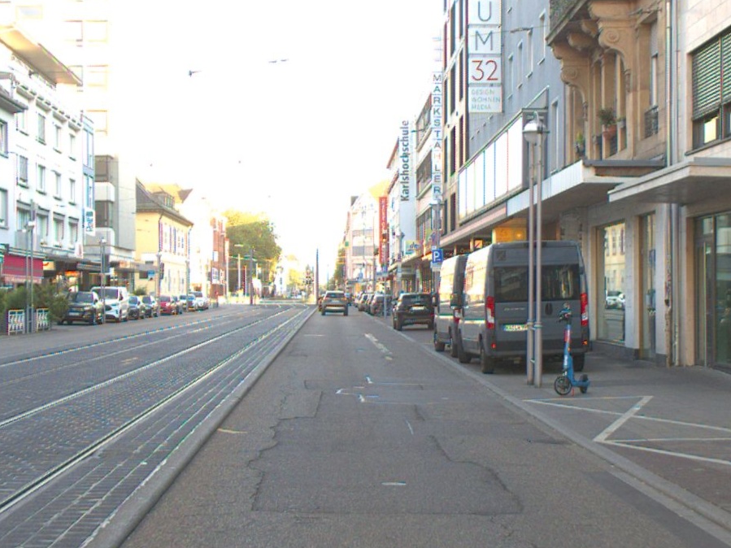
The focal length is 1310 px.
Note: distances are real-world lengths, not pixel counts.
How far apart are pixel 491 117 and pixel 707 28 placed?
3173cm

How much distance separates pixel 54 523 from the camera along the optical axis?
841 cm

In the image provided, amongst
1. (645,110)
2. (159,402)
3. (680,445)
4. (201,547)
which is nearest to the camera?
(201,547)

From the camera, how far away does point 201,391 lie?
19160 mm

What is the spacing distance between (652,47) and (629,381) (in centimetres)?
978

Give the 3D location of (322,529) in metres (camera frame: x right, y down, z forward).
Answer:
(-0.28, 1.59, 8.54)

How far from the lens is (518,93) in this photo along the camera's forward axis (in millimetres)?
48224

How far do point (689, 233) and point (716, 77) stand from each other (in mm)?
3096

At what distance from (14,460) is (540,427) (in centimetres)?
691

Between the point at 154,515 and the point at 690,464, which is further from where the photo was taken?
the point at 690,464

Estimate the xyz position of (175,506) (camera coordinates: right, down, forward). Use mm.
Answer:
(-1374, 1595, 9458)

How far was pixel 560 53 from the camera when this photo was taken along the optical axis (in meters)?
34.8

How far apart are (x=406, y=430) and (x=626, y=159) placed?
664 inches

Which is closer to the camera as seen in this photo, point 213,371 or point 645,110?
point 213,371

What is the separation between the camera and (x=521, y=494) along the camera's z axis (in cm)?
1032

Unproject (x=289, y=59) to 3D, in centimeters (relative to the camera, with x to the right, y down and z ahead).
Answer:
(-152, -407, 2628)

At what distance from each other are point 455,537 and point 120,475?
10.6 ft

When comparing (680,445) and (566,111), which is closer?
(680,445)

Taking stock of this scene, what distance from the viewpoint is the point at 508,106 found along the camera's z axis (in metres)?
50.6

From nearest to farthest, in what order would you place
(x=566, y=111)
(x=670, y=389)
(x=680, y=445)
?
(x=680, y=445), (x=670, y=389), (x=566, y=111)

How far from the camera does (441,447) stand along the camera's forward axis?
13.5 meters

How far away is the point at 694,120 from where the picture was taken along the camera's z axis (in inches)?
1007

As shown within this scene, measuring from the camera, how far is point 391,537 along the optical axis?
8.27 metres
